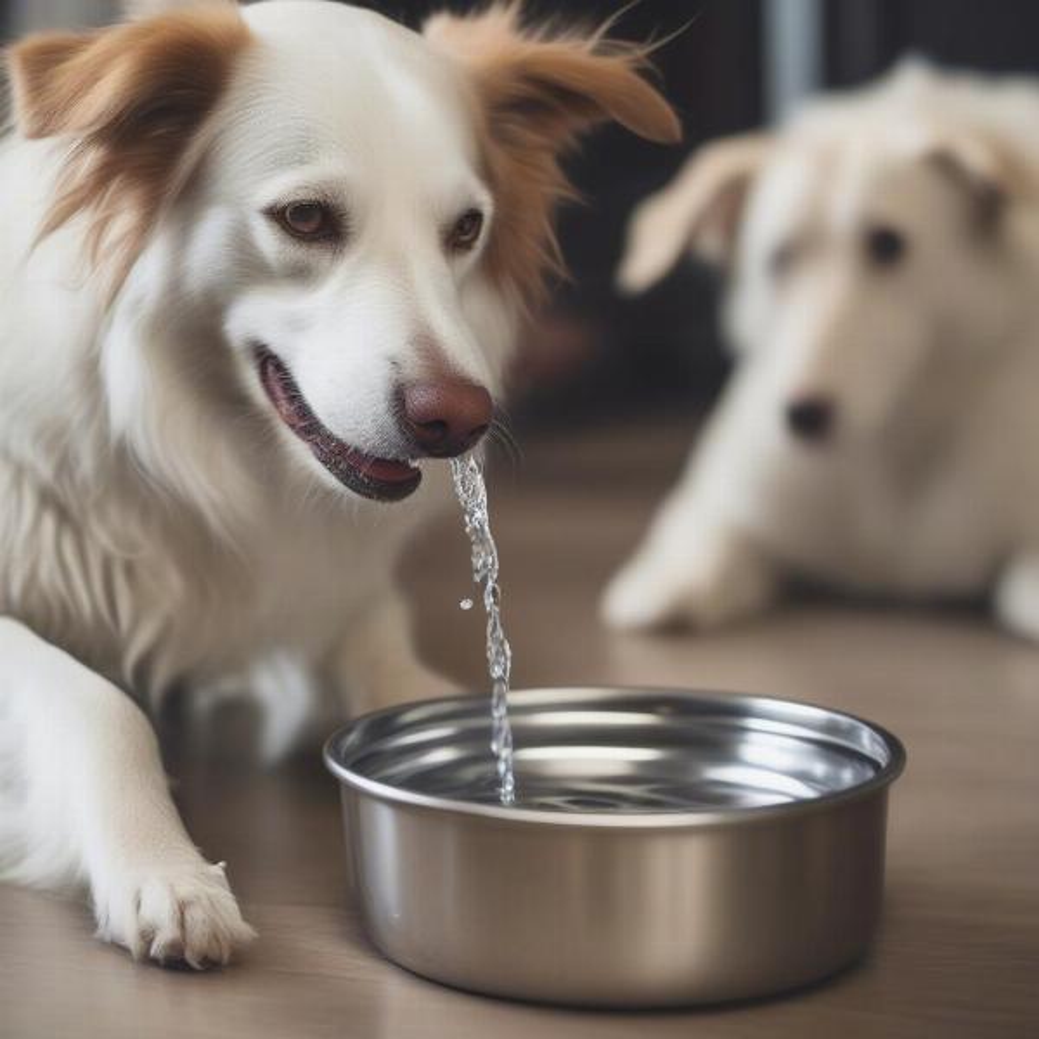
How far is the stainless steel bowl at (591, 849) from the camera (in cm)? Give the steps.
Opposite edges: (324, 759), (904, 759)
True size ≈ 21.0 cm
Apparent size = 904 - 324 = 580 px
Focal length ≈ 2820 px
Depth = focal length × true size / apparent size = 2820 × 21.0 / 580 = 102.1 cm
